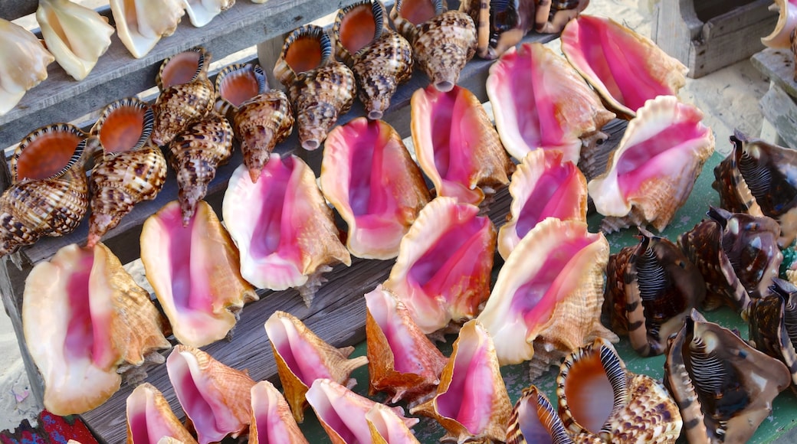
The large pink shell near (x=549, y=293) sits 1.53 meters from the camera.
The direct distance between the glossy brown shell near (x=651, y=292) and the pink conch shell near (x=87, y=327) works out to 0.67 meters.
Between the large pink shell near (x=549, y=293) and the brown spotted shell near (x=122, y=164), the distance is 0.52 meters.
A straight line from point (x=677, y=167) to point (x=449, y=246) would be 0.32 meters long.
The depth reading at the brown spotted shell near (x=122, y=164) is 1.51 meters.
